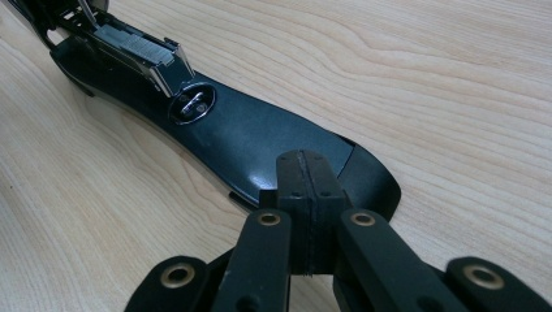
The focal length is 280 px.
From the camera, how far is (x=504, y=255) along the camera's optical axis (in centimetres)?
10.4

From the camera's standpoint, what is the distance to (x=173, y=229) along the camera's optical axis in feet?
0.428

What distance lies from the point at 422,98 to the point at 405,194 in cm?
5.6

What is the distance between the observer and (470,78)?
147 mm

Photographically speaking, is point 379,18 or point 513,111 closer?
point 513,111

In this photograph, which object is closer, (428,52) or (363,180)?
(363,180)

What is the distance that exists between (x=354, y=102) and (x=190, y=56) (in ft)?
0.382

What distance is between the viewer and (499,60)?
0.150m

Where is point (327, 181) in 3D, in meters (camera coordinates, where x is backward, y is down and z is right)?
(-0.074, 0.007, 0.014)

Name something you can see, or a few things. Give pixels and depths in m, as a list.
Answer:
- metal staple channel (139,52): 0.128 m

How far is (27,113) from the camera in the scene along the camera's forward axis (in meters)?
0.191

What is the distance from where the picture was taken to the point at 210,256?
121mm

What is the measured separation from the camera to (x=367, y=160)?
118 mm

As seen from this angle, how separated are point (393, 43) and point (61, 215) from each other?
20.8 centimetres

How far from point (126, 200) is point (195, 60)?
10.2 centimetres

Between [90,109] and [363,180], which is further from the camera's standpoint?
[90,109]

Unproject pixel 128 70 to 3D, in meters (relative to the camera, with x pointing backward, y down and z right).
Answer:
(-0.161, -0.049, -0.084)

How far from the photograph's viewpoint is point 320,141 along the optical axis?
4.62 inches
